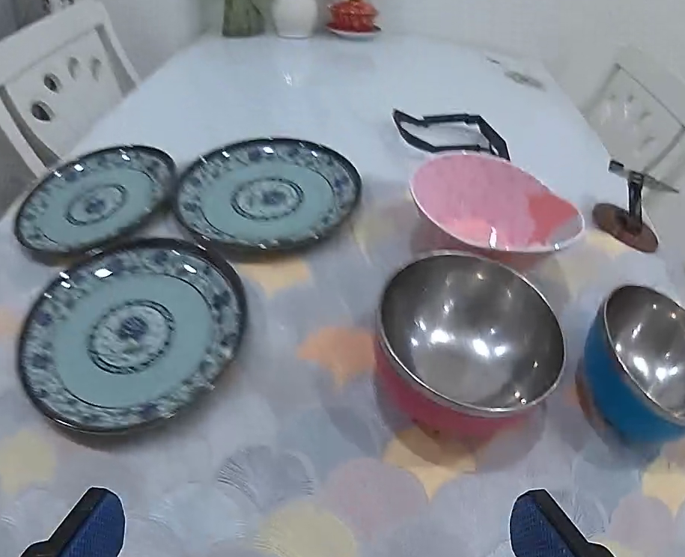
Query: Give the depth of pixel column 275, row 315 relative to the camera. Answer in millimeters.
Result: 333
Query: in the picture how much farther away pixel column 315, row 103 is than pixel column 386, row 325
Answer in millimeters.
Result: 361
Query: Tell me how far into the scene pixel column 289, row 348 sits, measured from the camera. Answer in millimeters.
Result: 313
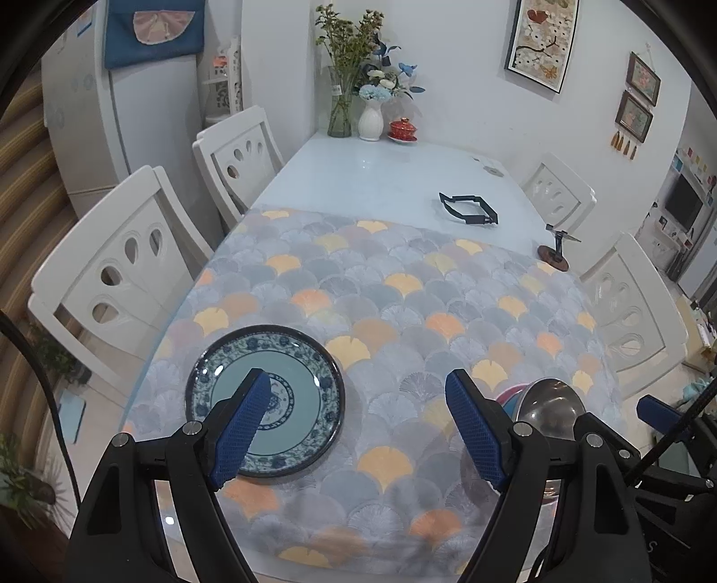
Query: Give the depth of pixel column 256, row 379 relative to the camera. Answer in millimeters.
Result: 101
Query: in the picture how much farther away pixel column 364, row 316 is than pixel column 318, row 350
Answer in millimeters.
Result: 69
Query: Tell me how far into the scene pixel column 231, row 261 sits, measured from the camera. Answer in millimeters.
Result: 419
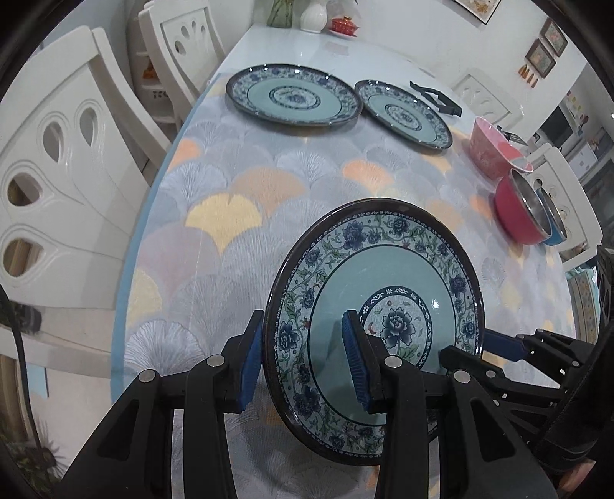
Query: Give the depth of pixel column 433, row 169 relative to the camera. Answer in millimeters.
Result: 263
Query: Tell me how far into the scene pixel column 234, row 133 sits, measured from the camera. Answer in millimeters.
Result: 206
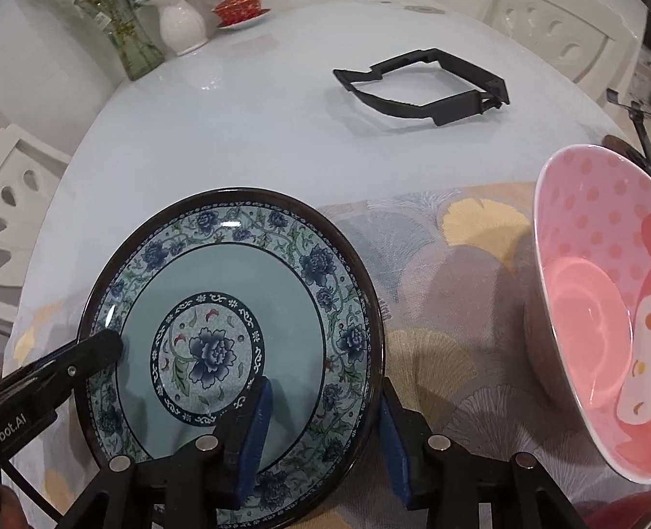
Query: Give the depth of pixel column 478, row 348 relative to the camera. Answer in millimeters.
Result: 118
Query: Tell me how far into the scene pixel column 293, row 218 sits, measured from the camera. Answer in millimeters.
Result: 140
